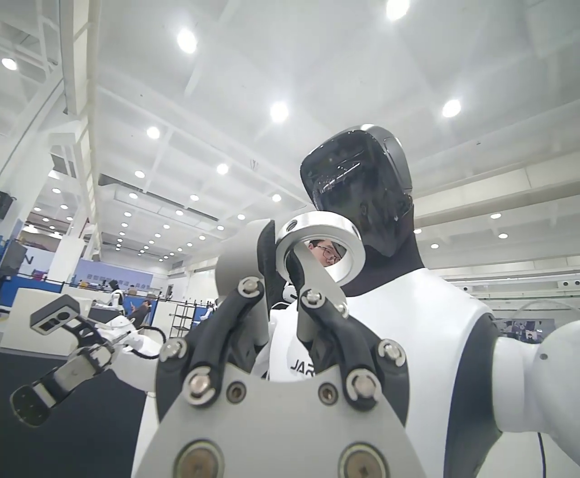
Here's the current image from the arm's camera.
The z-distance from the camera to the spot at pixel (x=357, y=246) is 0.13 metres.
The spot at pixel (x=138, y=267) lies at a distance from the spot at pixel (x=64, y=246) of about 2.11 metres.
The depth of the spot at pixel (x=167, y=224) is 7.61 metres.
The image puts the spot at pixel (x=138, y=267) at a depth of 7.28 metres.
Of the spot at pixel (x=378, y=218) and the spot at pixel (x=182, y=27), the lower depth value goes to the spot at pixel (x=378, y=218).
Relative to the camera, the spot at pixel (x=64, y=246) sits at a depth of 5.68 metres.
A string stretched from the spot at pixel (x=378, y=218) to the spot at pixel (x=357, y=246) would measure 0.23 metres.
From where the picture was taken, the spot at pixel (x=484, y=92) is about 3.59 metres away.
